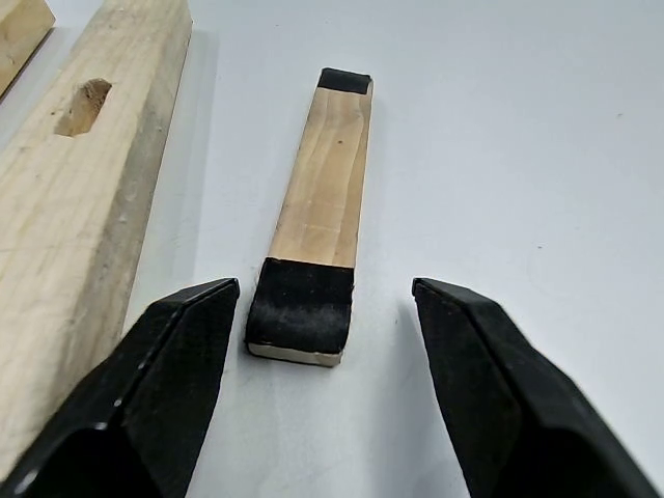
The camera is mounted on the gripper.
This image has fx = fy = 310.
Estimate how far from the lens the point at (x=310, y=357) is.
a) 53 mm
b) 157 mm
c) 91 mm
c) 91 mm
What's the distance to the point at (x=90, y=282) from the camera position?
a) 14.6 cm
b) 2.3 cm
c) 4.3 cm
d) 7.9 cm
d) 7.9 cm
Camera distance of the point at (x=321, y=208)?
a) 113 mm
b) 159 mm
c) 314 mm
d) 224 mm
a) 113 mm
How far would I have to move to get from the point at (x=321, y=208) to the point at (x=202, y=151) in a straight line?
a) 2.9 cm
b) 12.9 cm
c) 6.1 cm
c) 6.1 cm
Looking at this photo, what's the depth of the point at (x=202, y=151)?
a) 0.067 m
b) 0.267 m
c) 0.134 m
c) 0.134 m
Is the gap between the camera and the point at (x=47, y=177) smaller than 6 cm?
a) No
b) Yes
a) No
